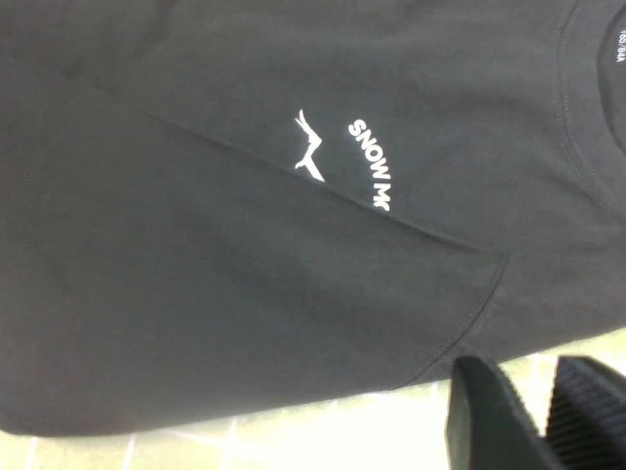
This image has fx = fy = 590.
A string stretched from the tablecloth at pixel (274, 437) to the surface at (145, 442) would measure 65 millimeters.
The image puts the surface at (403, 70) at a depth of 332 millimeters.
The tablecloth at pixel (274, 437) is at a depth of 300 millimeters.
Along the camera's viewing axis, the surface at (523, 300) is 314 millimeters out.
The range from the camera to the surface at (145, 442) is 299 millimeters.
distance from the surface at (523, 300) to the surface at (495, 246) is roughly 32 millimeters
